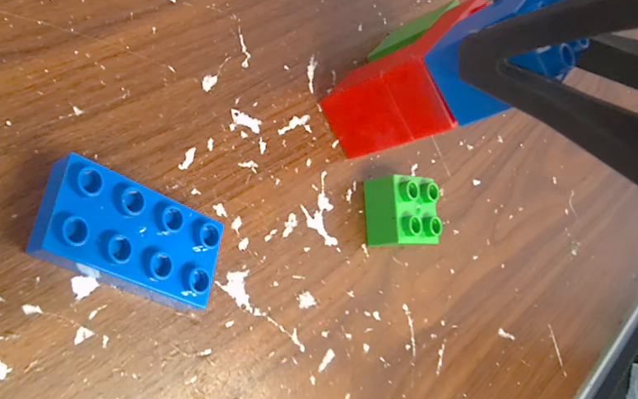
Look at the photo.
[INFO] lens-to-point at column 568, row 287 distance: 18 inches
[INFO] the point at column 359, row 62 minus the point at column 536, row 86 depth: 4 inches
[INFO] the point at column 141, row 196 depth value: 7 inches
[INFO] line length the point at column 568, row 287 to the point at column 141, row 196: 14 inches
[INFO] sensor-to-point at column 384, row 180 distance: 11 inches
